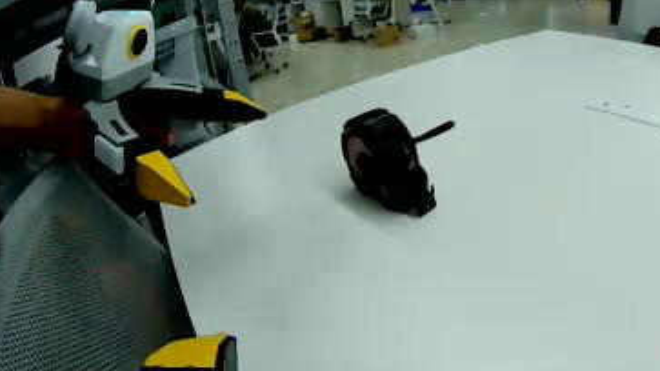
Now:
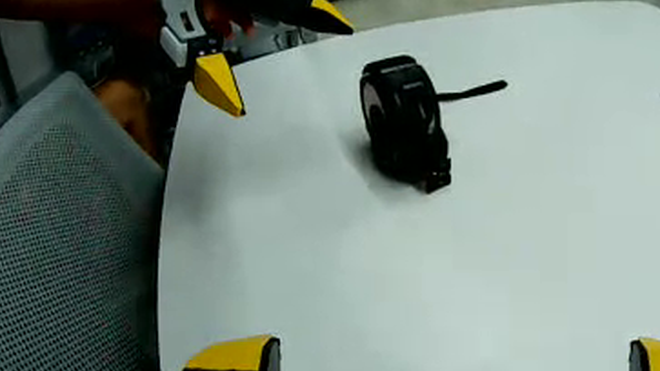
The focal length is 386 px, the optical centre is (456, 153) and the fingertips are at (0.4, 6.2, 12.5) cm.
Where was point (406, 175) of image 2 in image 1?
[397, 206]
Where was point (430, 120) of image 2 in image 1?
[410, 158]
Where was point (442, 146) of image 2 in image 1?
[423, 178]
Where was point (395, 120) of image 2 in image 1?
[382, 162]
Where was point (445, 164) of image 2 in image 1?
[429, 191]
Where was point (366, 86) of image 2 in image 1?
[350, 138]
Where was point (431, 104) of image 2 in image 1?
[410, 144]
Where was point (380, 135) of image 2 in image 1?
[369, 177]
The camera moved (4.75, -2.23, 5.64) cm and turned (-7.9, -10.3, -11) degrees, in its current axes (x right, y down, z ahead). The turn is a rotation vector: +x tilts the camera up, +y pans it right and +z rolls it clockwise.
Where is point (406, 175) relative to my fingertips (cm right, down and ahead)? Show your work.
Same point in image 1: (397, 206)
Lens distortion: small
Corrected for the turn = (397, 206) rotated by (7.9, 10.3, 11) degrees = (463, 147)
Parallax in x = 463 - 406 = 57 px
Pixels from centre = 463 - 456 = 7 px
Depth = (focal length × move right - pixels from centre × move ahead) / parallax = (386 × 4.75 - 7 × 5.64) / 57 = (1833.5 - 39.48) / 57 = 1794.02 / 57 = 31.5 cm
Right of the camera = (x - centre x) × depth / focal length = (406 - 456) × 31.5 / 386 = -4.1 cm
Down from the camera = (y - centre y) × depth / focal length = (175 - 153) × 31.5 / 386 = 1.8 cm
Offset = (right, down, depth) - fingertips = (-4.1, 1.8, 31.5) - (0.4, 6.2, 12.5) = (-4.5, -4.4, 19.0) cm
Between the fingers? no
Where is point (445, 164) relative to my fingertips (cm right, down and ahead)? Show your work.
Same point in image 1: (429, 191)
Lens distortion: small
Corrected for the turn = (429, 191) rotated by (7.9, 10.3, 11) degrees = (497, 139)
Parallax in x = 497 - 445 = 52 px
Pixels from centre = 497 - 456 = 41 px
Depth = (focal length × move right - pixels from centre × move ahead) / parallax = (386 × 4.75 - 41 × 5.64) / 52 = (1833.5 - 231.24) / 52 = 1602.26 / 52 = 30.8 cm
Right of the camera = (x - centre x) × depth / focal length = (445 - 456) × 30.8 / 386 = -0.9 cm
Down from the camera = (y - centre y) × depth / focal length = (164 - 153) × 30.8 / 386 = 0.9 cm
Offset = (right, down, depth) - fingertips = (-0.9, 0.9, 30.8) - (0.4, 6.2, 12.5) = (-1.3, -5.3, 18.3) cm
Between the fingers? no
